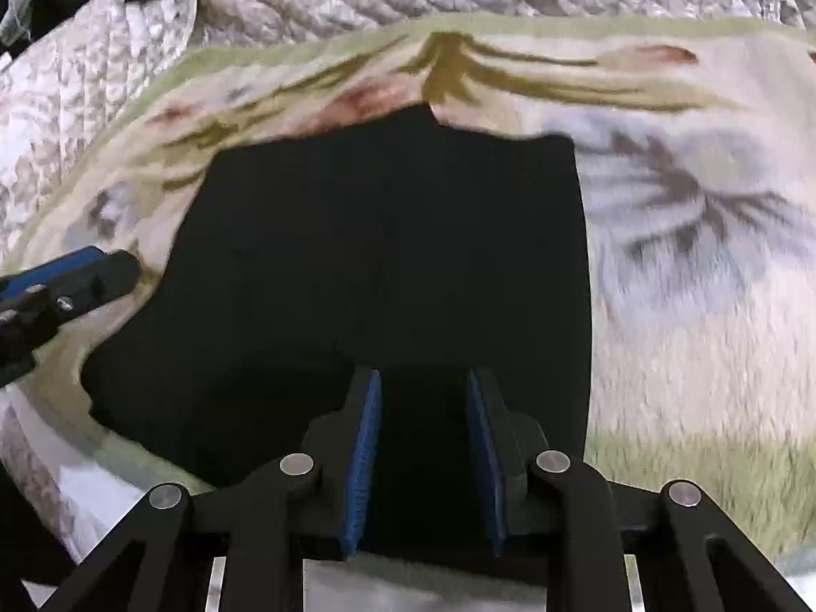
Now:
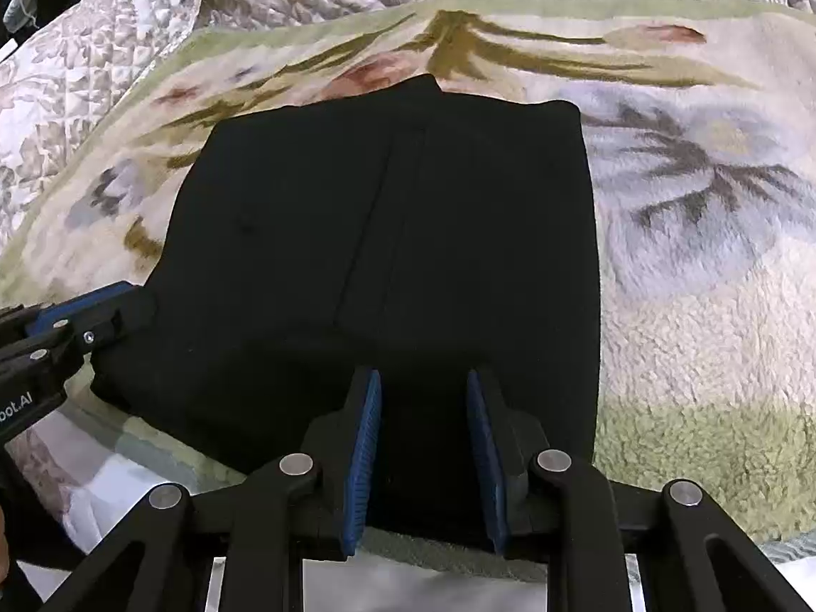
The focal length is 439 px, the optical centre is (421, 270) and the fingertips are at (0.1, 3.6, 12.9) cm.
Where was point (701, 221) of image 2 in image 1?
[692, 251]
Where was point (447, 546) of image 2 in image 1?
[444, 570]
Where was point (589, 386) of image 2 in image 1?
[579, 415]
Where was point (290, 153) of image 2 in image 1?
[284, 188]
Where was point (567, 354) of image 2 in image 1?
[558, 378]
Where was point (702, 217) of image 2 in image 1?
[693, 248]
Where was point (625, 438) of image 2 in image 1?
[615, 467]
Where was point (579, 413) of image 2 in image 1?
[570, 437]
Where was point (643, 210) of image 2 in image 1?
[635, 242]
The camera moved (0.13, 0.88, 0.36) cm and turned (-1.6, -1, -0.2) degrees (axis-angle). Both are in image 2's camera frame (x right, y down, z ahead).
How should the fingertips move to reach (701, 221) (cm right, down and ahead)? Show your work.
In image 1: (692, 251)
Lens distortion: too large to triangulate
Depth ≈ 16.0 cm
Right of the camera ≈ 12.1 cm
Down from the camera ≈ -2.1 cm
Offset = (right, down, depth) − fingertips = (12.1, -2.1, 16.0) − (0.1, 3.6, 12.9) = (12.0, -5.7, 3.1) cm
Is that point where the fingertips would close? no
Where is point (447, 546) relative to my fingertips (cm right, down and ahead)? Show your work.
In image 1: (444, 570)
Lens distortion: too large to triangulate
Depth ≈ 12.0 cm
Right of the camera ≈ 0.9 cm
Down from the camera ≈ 8.8 cm
Offset = (right, down, depth) − fingertips = (0.9, 8.8, 12.0) − (0.1, 3.6, 12.9) = (0.8, 5.2, -0.9) cm
Is that point where the fingertips would close? no
